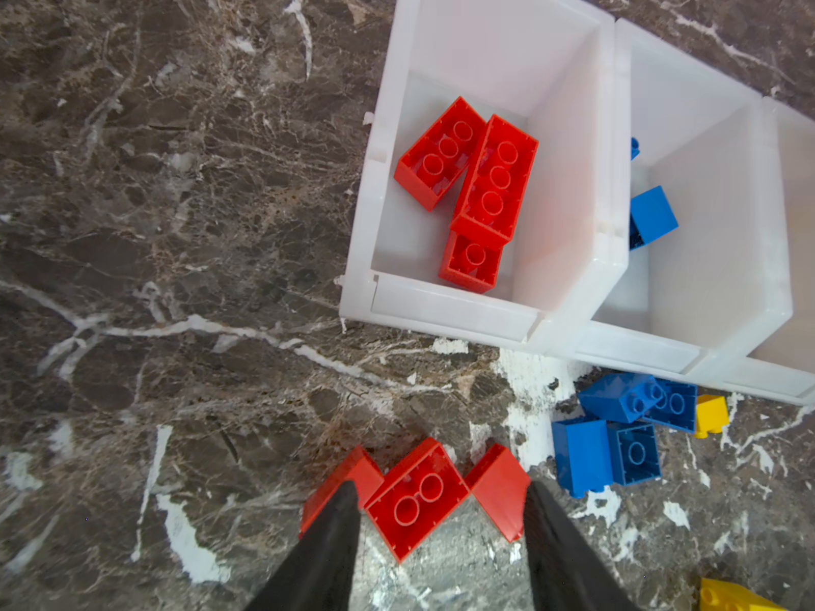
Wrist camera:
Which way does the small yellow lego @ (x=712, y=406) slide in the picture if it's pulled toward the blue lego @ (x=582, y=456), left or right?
left

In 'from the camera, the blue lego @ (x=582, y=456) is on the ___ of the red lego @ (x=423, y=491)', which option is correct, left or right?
right

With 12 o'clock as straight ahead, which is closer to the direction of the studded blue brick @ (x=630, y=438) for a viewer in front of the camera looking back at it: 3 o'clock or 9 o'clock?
9 o'clock

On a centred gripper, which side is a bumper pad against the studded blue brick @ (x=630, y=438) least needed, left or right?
left

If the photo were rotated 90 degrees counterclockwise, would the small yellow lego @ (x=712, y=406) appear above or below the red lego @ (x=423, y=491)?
above

